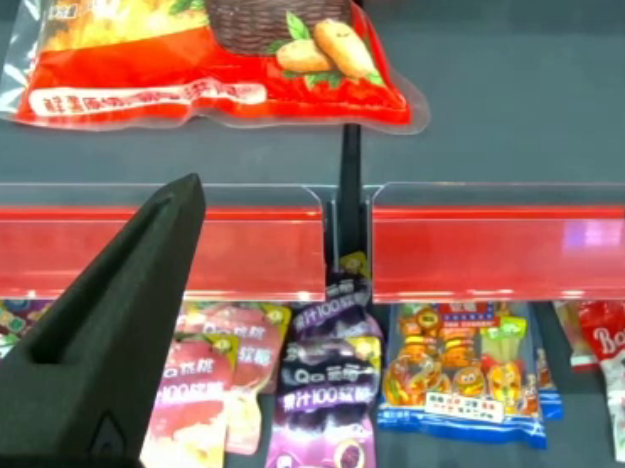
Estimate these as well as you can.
lens-to-point (420, 147) distance (centimeters) = 24
camera-nearest of point (570, 226) and point (162, 37) = point (570, 226)
range point (570, 226) to point (32, 212) (centimeters) = 21
point (32, 212) z distance from camera (centimeters) = 23
point (533, 441) depth value (centimeters) = 52
point (583, 10) camera distance (centimeters) = 30
true distance point (115, 290) to point (583, 10) (centimeters) = 32
real distance point (420, 147) to point (162, 37) (centimeters) = 12
